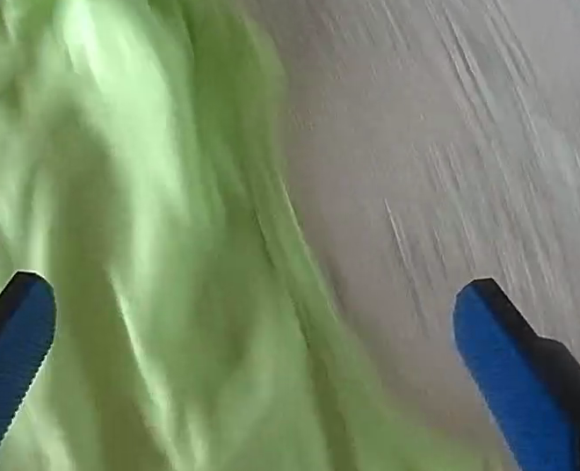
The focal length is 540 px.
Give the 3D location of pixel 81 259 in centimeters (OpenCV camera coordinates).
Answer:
(-8.4, 1.2, 20.9)

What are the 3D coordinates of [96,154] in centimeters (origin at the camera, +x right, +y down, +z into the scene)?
(-8.5, -3.4, 22.5)

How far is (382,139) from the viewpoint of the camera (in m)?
0.21

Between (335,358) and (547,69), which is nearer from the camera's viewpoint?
(335,358)

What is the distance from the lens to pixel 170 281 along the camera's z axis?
8.01 inches

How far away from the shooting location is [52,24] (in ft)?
0.82

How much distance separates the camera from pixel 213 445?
7.15 inches

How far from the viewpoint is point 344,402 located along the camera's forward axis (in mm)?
183

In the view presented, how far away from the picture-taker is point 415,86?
8.73 inches

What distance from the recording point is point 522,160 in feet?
0.67

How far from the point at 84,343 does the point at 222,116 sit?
0.11 m

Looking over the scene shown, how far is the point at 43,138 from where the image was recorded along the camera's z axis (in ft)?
0.76

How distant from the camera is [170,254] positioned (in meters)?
0.21

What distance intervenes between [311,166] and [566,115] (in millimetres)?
115

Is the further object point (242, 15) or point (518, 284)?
point (242, 15)

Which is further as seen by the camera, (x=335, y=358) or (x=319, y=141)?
(x=319, y=141)

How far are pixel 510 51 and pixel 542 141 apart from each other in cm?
4.8

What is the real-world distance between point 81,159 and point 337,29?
0.13 meters

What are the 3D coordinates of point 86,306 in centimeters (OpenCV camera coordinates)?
(-7.9, 3.0, 20.2)

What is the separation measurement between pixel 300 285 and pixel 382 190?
0.05 m

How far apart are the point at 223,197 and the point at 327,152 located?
1.78 inches
